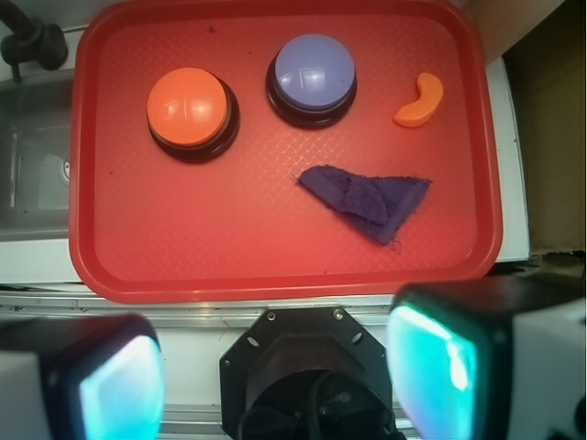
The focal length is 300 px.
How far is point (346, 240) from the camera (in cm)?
28.0
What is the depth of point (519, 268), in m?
0.286
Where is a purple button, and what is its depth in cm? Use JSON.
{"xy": [312, 73], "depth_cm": 25.0}
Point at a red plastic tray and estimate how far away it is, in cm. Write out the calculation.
Position in the image: (229, 257)
Endpoints: (71, 151), (494, 151)
Apparent size = 494 − 71 = 423 px
True size ≈ 39.7 cm
Depth = focal length × true size ÷ apparent size = 300 × 39.7 ÷ 423 = 28.2 cm
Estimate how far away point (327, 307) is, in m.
0.270
